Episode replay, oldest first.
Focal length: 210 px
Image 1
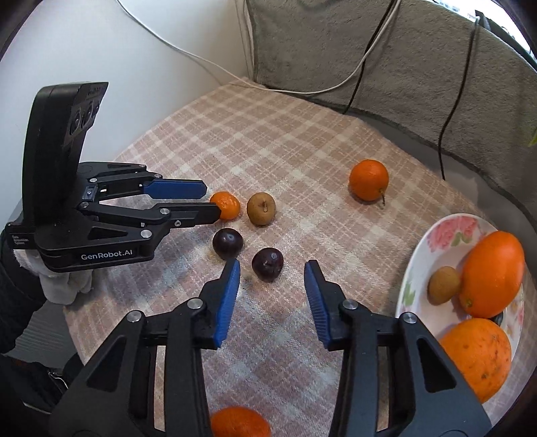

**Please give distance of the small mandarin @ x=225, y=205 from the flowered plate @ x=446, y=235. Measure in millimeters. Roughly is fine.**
192

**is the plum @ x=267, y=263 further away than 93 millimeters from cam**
yep

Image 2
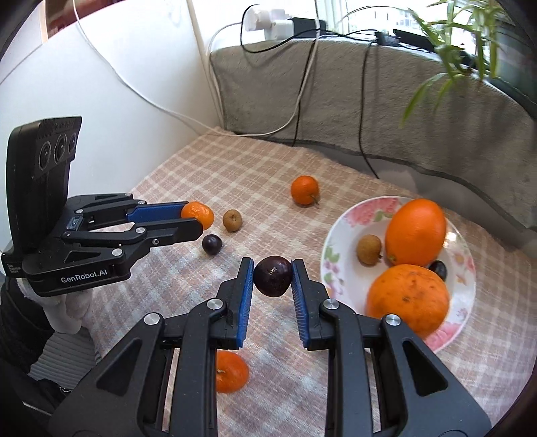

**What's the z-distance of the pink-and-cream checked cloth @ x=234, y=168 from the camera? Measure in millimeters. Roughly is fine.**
351

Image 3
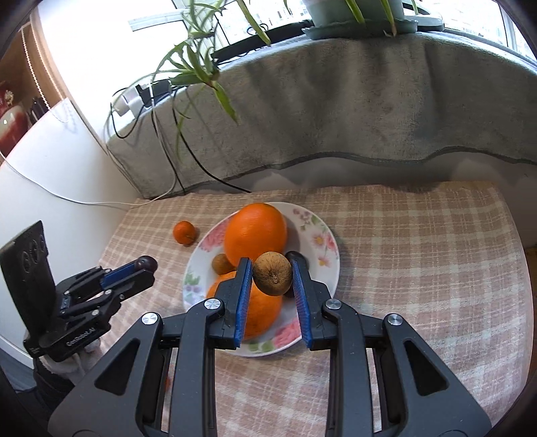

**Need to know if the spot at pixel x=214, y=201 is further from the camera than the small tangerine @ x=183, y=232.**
yep

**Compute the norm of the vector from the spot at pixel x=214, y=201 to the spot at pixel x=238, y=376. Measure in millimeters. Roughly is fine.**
288

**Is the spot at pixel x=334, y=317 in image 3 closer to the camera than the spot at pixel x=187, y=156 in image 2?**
yep

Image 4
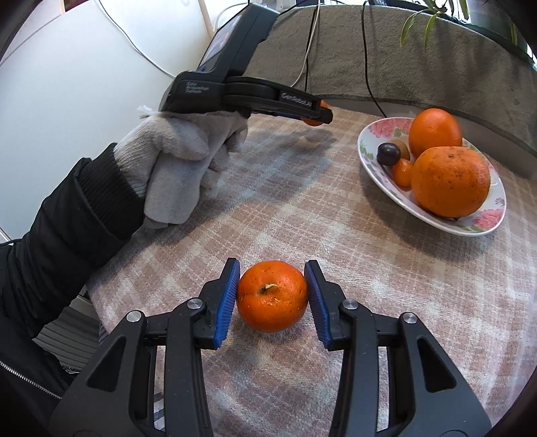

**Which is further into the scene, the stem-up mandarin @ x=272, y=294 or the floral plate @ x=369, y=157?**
floral plate

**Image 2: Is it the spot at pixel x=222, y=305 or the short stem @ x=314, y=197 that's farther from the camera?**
short stem @ x=314, y=197

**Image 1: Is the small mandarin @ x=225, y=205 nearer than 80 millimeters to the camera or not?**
nope

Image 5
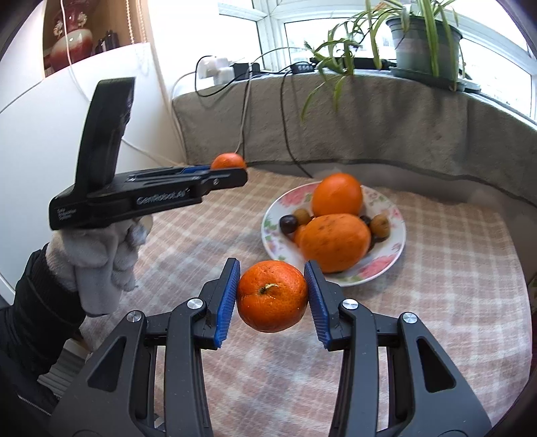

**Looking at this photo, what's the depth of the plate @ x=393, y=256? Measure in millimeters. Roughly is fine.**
187

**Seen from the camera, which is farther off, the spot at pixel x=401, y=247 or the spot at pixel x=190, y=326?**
spot at pixel x=401, y=247

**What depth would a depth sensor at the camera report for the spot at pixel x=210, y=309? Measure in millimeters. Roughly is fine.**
73

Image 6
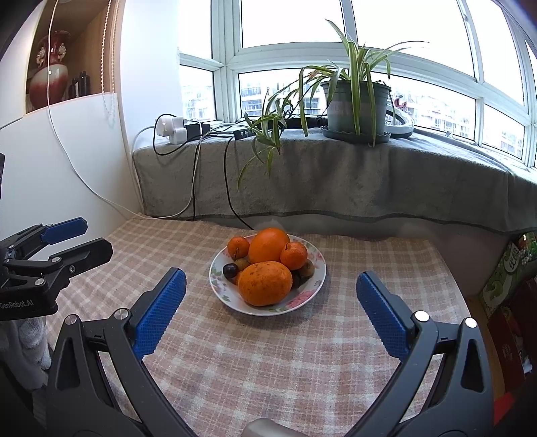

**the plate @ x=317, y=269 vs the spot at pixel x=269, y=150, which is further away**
spot at pixel x=269, y=150

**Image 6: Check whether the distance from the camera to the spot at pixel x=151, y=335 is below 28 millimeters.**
nope

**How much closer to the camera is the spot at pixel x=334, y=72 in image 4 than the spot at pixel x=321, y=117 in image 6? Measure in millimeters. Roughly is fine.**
191

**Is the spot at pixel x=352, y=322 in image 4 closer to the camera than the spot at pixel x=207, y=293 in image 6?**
yep

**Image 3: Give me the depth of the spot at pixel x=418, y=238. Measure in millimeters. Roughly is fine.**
187

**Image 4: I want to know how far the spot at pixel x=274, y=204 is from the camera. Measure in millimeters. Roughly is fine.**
196

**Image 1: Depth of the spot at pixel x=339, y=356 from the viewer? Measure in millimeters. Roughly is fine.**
114

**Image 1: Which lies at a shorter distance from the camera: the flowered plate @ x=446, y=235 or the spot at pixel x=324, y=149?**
flowered plate @ x=446, y=235

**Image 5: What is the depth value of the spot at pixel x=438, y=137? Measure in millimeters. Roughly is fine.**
224

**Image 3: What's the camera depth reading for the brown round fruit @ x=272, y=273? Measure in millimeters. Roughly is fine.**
122

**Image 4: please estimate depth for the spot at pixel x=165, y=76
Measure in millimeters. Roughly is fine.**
326

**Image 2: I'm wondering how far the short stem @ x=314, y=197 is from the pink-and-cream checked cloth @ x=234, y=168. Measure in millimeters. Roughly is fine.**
160

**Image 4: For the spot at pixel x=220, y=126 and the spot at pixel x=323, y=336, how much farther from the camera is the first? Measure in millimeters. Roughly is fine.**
86

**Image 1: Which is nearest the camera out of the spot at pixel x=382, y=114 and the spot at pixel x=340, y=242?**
spot at pixel x=340, y=242

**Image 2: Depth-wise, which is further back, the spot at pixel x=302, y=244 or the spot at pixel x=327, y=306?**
spot at pixel x=302, y=244

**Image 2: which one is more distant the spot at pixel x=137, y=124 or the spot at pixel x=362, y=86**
spot at pixel x=137, y=124

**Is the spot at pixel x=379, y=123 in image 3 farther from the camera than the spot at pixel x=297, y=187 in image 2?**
nope

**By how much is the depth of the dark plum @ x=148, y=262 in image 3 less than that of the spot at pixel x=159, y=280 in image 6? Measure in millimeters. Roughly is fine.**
151

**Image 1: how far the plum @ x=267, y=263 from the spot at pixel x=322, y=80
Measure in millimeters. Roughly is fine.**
274

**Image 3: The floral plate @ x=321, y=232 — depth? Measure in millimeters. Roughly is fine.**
208

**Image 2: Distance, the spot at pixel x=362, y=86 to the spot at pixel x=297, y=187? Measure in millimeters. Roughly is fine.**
172

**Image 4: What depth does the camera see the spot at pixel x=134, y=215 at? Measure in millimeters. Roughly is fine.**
159

